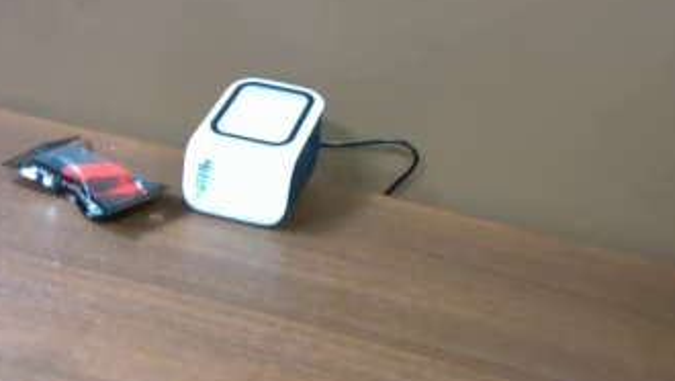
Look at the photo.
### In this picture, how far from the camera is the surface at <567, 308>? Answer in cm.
49.3 centimetres

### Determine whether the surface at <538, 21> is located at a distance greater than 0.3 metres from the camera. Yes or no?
Yes

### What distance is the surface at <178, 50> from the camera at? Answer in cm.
68.3 centimetres

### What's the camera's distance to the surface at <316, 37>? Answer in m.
0.637 metres

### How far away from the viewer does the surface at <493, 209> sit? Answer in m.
0.646 metres

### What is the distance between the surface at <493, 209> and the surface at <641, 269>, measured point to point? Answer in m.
0.152 metres

